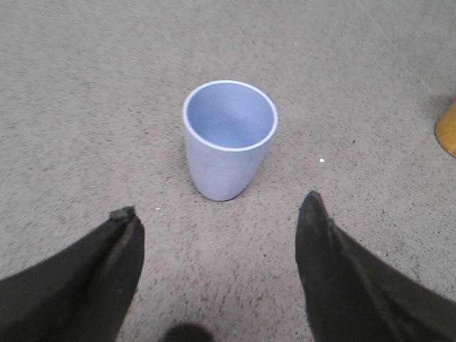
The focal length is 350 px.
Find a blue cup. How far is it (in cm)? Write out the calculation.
Pixel: (230, 117)
Edges: (230, 80), (230, 198)
Apparent span = 198 - 80 = 118 px
True span ≈ 11.5 cm
Depth = focal length * true span / apparent span = 350 * 11.5 / 118 = 34.1 cm
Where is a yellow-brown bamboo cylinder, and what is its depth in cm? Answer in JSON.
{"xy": [445, 127], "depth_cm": 42.5}
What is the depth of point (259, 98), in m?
0.30
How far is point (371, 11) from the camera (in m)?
0.61
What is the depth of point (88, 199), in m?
0.34
